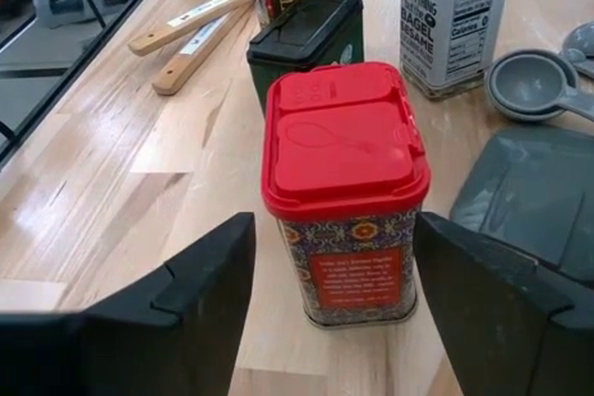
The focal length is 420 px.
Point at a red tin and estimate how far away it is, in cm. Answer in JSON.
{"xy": [345, 193], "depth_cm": 10.8}
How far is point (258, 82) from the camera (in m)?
0.176
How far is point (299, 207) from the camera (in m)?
0.109
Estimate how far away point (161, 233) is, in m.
0.215
